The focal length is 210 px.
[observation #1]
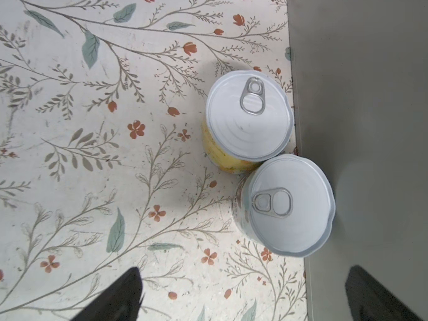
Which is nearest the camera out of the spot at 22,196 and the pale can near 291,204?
the pale can near 291,204
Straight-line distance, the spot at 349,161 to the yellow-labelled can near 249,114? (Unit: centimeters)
8.7 centimeters
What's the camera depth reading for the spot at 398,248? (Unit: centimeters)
10.8 centimeters
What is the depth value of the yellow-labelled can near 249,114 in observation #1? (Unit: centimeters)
17.0 centimeters
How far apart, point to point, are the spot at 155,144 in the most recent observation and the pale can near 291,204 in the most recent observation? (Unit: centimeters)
14.0 centimeters
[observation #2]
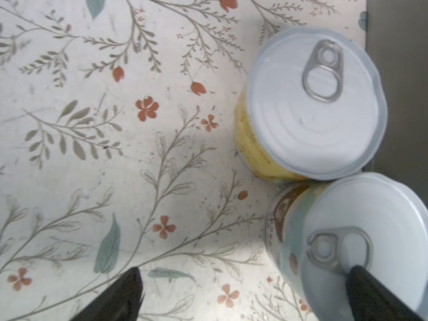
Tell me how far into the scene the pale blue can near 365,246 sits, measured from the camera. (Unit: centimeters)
9.1 centimeters
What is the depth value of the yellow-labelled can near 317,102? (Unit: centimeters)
9.9 centimeters
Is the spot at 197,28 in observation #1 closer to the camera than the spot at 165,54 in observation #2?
no
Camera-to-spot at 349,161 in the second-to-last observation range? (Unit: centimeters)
14.9 centimeters
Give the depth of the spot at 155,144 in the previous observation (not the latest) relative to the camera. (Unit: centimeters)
21.9 centimeters
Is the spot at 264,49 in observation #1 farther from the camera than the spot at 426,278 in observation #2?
yes
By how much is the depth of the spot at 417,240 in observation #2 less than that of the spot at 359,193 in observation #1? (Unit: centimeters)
4.8 centimeters
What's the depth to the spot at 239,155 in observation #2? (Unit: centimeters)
15.6 centimeters
